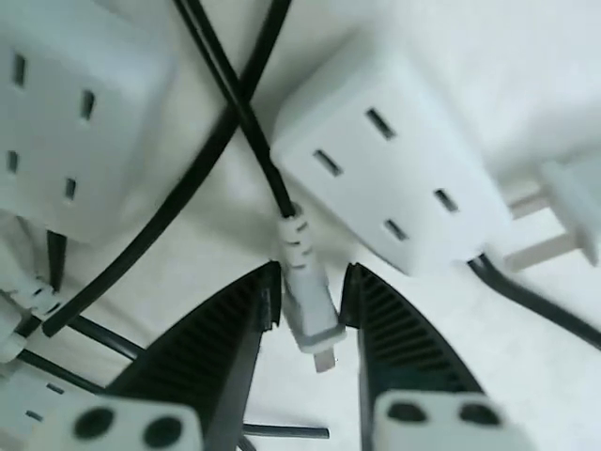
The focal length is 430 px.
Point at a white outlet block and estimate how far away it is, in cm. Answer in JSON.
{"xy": [385, 178], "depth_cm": 8.6}
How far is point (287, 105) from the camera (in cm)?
9.3
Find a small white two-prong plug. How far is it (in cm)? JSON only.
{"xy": [306, 306], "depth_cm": 12.2}
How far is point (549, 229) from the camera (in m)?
0.116
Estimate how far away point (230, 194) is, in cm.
11.8
